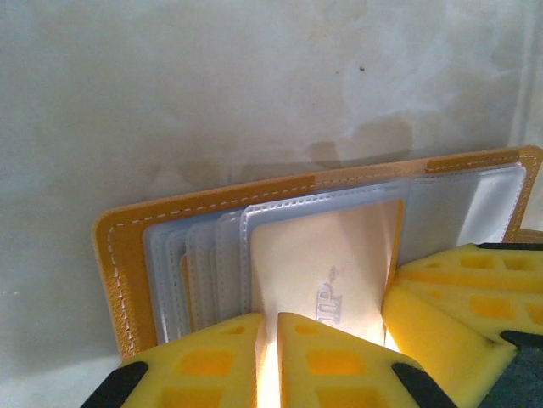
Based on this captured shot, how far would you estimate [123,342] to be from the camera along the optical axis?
84 millimetres

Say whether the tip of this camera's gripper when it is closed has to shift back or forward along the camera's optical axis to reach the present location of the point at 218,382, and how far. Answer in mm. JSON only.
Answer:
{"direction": "back", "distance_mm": 35}

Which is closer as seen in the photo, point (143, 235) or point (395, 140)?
point (143, 235)

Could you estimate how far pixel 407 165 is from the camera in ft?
0.356

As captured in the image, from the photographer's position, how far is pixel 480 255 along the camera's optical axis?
118 mm

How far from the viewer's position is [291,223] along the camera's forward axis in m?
0.090

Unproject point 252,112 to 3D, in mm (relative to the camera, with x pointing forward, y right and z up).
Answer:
(84, -3, 24)

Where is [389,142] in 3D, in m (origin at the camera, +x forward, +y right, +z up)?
(0.106, 0.040, 0.021)

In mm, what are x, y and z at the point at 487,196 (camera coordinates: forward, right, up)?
(124, 83, 4)

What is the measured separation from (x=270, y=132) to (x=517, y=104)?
0.345 feet

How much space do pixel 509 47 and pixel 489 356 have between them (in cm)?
10.2

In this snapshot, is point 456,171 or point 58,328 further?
point 456,171

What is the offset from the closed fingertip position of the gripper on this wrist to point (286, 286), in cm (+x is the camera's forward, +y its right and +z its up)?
(0.2, 0.5, 1.2)

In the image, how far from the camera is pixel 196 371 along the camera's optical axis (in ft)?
0.234

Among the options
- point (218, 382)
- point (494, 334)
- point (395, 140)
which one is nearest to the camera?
point (218, 382)

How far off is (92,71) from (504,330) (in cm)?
11.2

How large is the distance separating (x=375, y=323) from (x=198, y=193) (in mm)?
79

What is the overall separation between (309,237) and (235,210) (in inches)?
0.91

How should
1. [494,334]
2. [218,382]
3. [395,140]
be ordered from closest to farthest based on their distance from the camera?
[218,382], [494,334], [395,140]

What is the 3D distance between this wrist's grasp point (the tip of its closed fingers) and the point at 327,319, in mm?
23

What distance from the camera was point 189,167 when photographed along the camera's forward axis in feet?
0.269

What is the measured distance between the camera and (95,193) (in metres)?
0.075

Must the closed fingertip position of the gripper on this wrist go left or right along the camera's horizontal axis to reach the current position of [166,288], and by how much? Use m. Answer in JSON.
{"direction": "left", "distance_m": 0.025}

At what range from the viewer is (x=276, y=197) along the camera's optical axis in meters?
0.091

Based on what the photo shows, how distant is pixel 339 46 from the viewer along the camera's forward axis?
8.8 centimetres

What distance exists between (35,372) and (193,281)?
46mm

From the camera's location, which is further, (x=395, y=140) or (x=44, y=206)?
(x=395, y=140)
